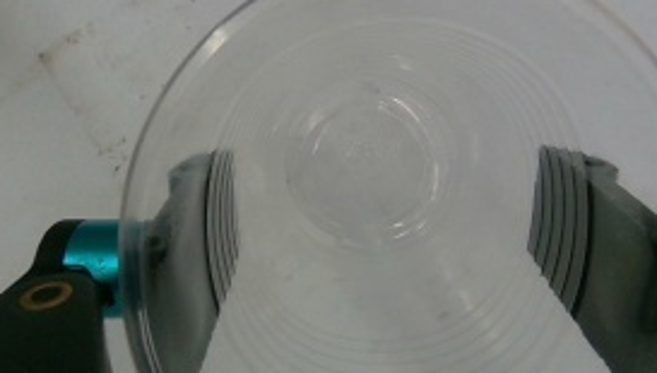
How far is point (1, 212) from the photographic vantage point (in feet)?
0.778

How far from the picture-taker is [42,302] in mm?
67

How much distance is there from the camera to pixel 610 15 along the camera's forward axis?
0.786 feet

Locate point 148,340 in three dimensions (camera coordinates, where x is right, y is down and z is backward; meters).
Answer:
(-0.027, 0.023, -0.078)

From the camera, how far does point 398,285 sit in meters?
0.132

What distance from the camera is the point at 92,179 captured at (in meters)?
0.238

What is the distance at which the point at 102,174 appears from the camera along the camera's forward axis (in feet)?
0.783

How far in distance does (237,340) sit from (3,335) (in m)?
0.076

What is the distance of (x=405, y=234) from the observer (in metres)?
0.131

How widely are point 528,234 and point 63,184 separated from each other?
203 millimetres

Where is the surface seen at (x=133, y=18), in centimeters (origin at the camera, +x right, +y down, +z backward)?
(-9.7, -8.4, -25.6)

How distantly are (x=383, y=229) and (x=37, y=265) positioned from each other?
78mm

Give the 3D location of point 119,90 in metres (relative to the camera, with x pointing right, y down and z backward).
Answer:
(-0.100, -0.046, -0.247)

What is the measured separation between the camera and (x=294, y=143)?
0.414ft

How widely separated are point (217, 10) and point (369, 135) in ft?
0.533

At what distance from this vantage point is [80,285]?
6.9cm

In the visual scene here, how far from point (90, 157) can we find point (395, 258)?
0.170 metres

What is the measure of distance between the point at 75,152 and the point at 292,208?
0.159 metres
